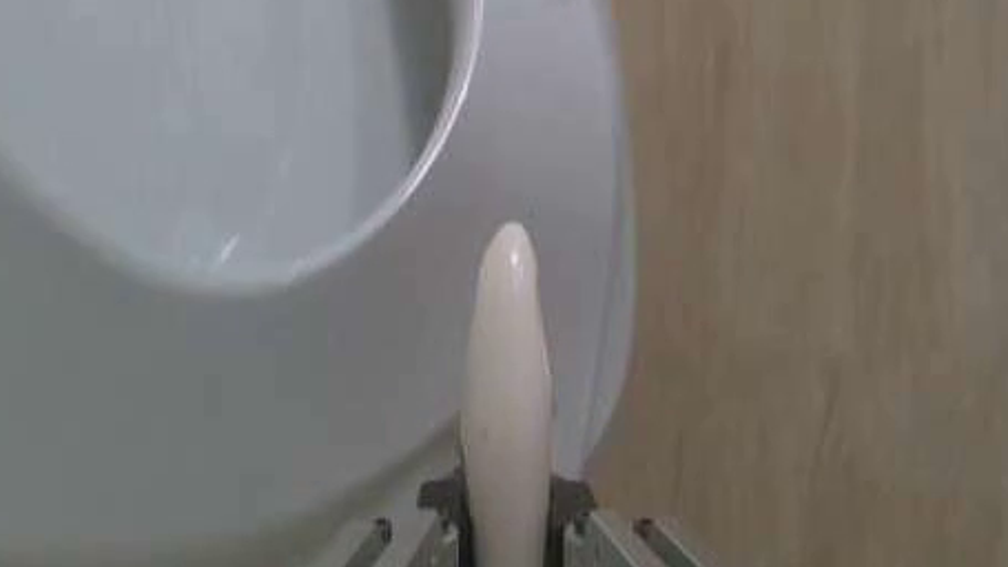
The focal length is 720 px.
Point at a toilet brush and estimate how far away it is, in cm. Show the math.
Pixel: (506, 404)
Edges: (464, 405), (552, 405)
Span in pixels = 552 − 464 = 88 px
Actual span ≈ 2.2 cm
Depth = focal length × actual span / span in pixels = 720 × 2.2 / 88 = 18.0 cm
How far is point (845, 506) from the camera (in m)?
0.544
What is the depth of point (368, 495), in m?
0.271
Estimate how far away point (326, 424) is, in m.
0.251
